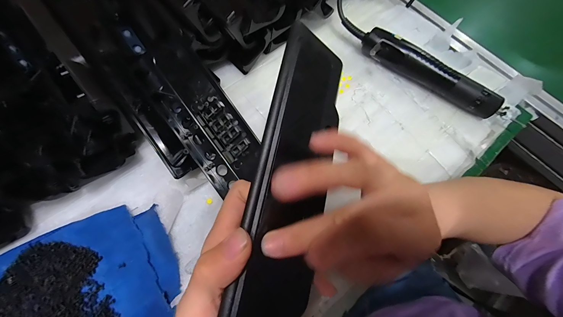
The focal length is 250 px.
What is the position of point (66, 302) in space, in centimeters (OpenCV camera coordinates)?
(-21.0, 14.0, 24.2)

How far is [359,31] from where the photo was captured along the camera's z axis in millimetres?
356

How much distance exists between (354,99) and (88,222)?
352mm

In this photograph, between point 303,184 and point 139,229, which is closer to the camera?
point 303,184

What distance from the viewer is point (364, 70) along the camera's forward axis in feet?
1.20

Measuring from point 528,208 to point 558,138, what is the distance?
19.9 centimetres

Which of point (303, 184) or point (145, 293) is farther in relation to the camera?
point (145, 293)

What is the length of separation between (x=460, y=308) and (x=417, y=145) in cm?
25.6

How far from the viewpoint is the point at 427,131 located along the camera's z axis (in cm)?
33.0

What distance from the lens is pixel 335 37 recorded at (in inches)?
15.19

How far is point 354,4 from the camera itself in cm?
40.8

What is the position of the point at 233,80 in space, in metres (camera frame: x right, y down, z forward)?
(-0.069, -0.111, 0.354)

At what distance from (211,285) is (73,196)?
255 mm

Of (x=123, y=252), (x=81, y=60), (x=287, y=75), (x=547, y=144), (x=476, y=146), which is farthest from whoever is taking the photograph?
(x=547, y=144)

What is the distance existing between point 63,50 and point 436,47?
473mm

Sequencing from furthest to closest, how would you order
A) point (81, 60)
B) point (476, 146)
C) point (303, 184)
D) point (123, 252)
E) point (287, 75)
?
point (476, 146), point (123, 252), point (81, 60), point (287, 75), point (303, 184)

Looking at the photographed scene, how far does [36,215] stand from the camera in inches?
10.85

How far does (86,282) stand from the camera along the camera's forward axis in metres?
0.25

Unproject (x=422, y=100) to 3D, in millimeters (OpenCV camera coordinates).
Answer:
(199, -82, 350)

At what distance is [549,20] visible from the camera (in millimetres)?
784

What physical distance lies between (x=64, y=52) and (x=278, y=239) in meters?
0.26

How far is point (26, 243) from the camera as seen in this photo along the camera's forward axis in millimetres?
260

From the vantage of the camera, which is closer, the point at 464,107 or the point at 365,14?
the point at 464,107
